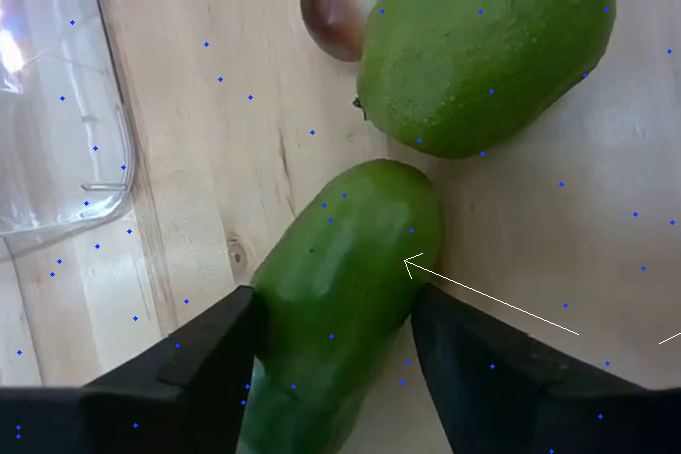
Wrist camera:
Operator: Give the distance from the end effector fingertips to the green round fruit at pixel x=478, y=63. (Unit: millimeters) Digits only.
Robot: 65
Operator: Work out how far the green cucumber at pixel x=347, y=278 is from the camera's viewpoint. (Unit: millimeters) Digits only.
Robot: 97
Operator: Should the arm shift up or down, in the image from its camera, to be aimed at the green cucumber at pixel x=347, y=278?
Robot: up
